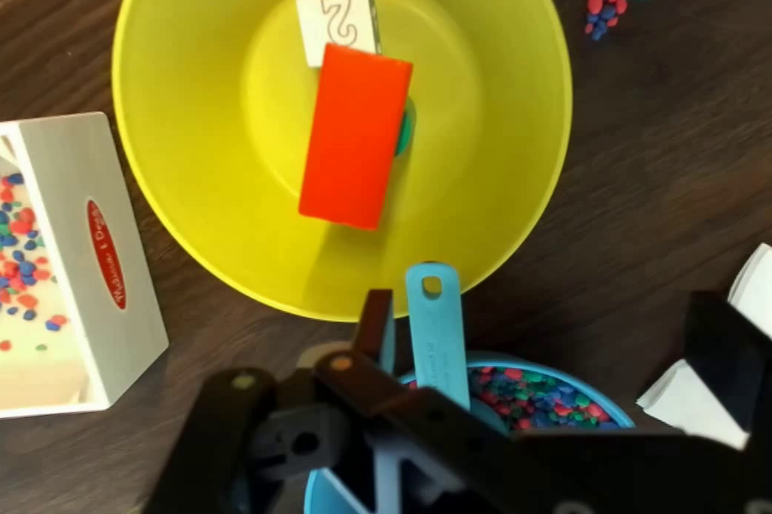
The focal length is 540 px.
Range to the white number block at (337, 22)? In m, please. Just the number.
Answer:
0.228
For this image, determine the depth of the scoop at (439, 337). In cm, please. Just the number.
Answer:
22.7
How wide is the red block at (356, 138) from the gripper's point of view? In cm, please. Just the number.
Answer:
2.9
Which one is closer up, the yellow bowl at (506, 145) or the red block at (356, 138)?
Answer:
red block
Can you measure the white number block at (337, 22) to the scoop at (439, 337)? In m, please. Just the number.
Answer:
0.139
